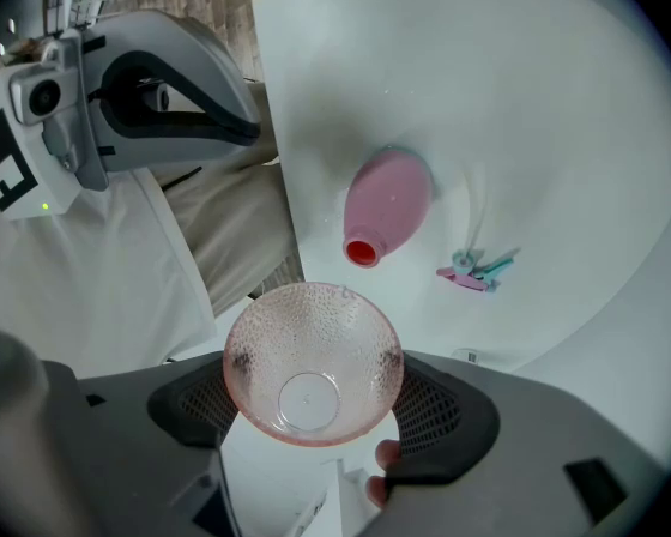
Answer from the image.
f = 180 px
From the lens, the cup at (313,364) is about 8.3 cm away.
The estimated depth of the point at (225,303) from the camera is 27.9 cm.
Measured from the camera, the point at (194,130) is 6.5 cm away.
In this image, the point at (428,142) is behind the point at (266,333) by roughly 9.4 cm.
From the lens, the point at (369,230) is about 12.5 cm away.
The z-distance from the camera to the point at (392,382) is 7.0 cm.
